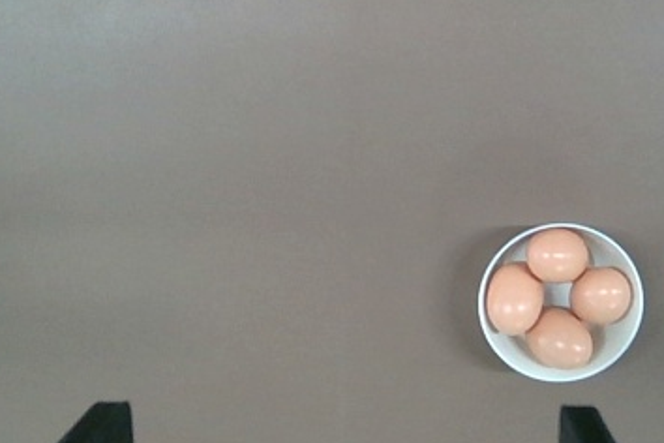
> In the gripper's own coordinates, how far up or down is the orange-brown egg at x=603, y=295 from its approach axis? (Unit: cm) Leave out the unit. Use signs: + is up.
-8.0
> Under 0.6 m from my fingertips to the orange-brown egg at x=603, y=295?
yes
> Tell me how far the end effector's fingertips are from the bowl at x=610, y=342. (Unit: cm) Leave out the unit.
41.1
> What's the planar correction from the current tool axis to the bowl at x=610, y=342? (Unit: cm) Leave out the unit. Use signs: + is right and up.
[16.9, -11.9]
